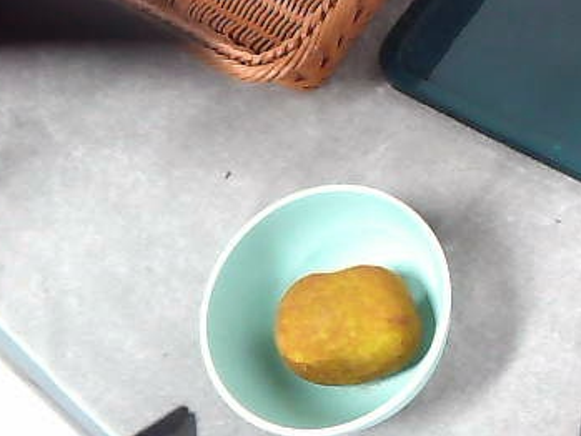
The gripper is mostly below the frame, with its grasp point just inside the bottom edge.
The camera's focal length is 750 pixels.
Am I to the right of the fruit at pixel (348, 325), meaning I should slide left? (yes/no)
yes
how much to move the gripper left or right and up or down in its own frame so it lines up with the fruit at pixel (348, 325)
Move the gripper 0.7 in left and 3.4 in down.
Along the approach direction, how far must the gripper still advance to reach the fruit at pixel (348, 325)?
About 8.1 in along the axis.
